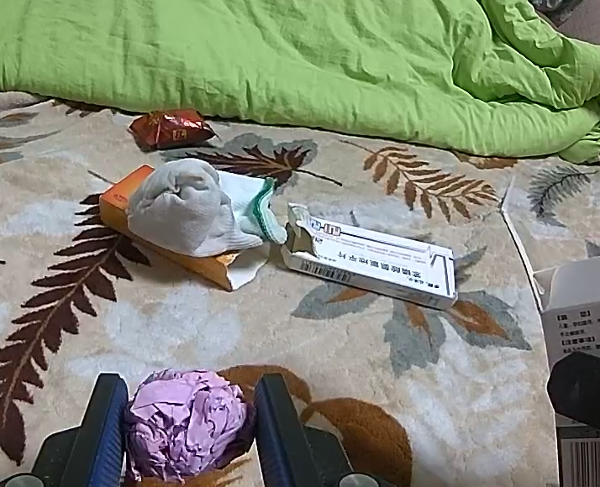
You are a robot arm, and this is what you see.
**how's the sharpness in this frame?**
slightly soft but readable

**Is the spot at [408, 133] or is the crumpled purple paper ball near [187, 436] the farther one from the camera?**
The spot at [408, 133]

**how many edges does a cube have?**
12

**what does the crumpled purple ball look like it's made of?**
crumpled paper or thin plastic

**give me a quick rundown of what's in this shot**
A gripper is around a crumpled purple ball on a leaf-patterned blanket, with a bundled white knit item, an orange box, white boxes, a shiny red packet and a bright green cover nearby.

**Give me the depth of the spot near [187, 207].**
0.250m

